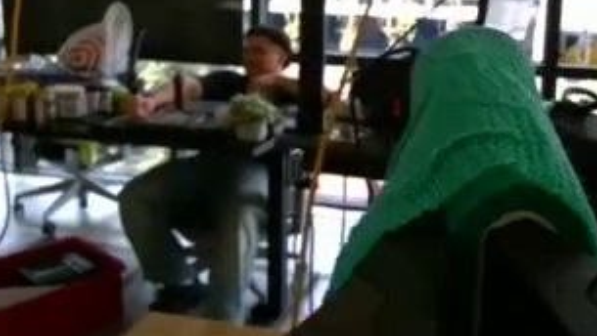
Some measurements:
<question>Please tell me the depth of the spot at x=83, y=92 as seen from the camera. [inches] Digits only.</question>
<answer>91.8</answer>
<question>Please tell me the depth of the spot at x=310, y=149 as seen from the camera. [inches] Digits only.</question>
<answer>43.9</answer>
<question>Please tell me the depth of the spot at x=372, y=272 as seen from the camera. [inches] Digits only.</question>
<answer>2.9</answer>
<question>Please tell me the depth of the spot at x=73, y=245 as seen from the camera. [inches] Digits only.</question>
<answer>110.9</answer>
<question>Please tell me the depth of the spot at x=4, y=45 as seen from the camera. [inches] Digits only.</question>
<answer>153.6</answer>
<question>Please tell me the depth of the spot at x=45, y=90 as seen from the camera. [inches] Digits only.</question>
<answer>90.8</answer>
